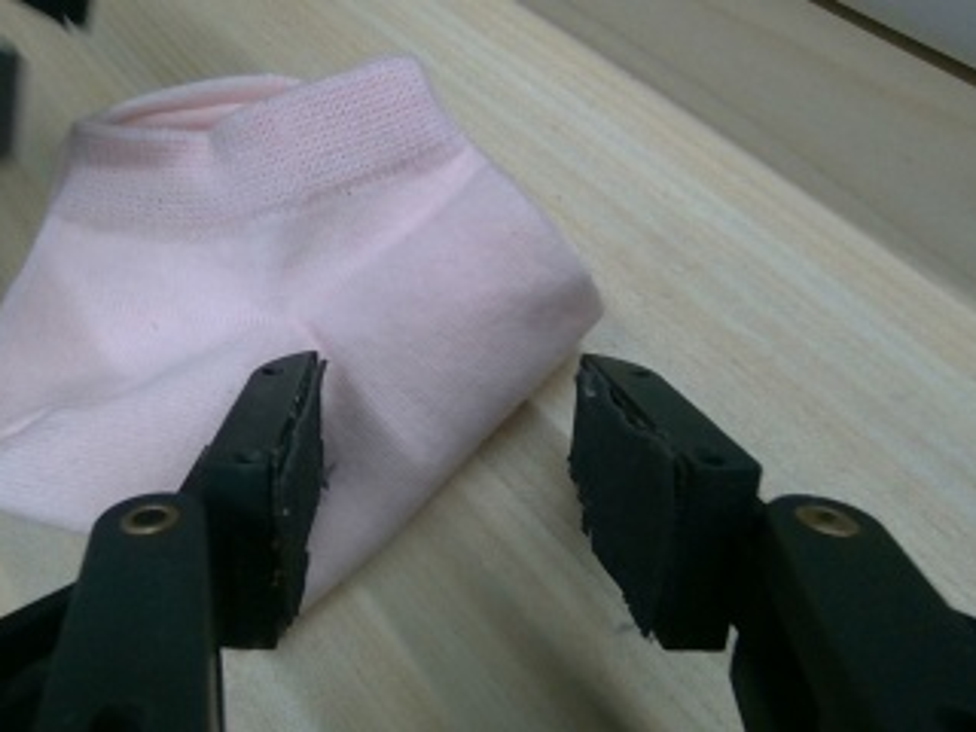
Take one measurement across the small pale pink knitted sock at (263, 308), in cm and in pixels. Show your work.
Actual span ≈ 8.3 cm
Opposite edges: (48, 218), (503, 410)
Span in pixels = √((503 - 48)² + (410 - 218)²) = 494 px
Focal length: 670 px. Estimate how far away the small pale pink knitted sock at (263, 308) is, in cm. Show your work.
Distance = focal length · actual span / span in pixels = 670 · 8.3 / 494 = 11.3 cm
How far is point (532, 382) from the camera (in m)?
0.098
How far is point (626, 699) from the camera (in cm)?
10.0
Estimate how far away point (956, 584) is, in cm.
10.0
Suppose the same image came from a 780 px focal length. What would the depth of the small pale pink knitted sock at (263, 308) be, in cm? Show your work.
Distance = focal length · actual span / span in pixels = 780 · 8.3 / 494 = 13.1 cm
